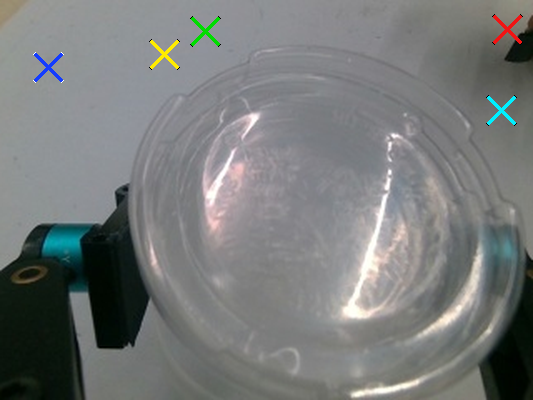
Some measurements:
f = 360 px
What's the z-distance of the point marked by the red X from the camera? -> 37.2 cm.
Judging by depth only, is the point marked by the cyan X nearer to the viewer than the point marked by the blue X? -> Nope.
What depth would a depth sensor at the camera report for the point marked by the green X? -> 31.7 cm.
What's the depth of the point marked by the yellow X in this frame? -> 29.9 cm.
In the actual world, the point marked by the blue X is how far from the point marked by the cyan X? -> 37.8 cm.
